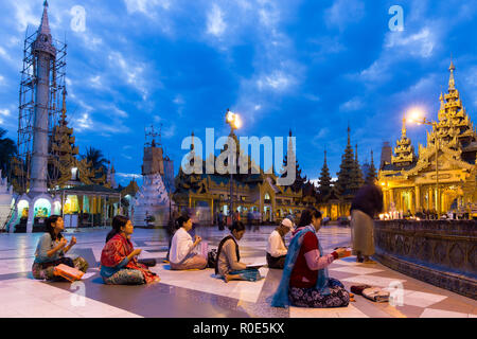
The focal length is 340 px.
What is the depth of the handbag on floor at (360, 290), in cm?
518.4
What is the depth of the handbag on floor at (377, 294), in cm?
477.0
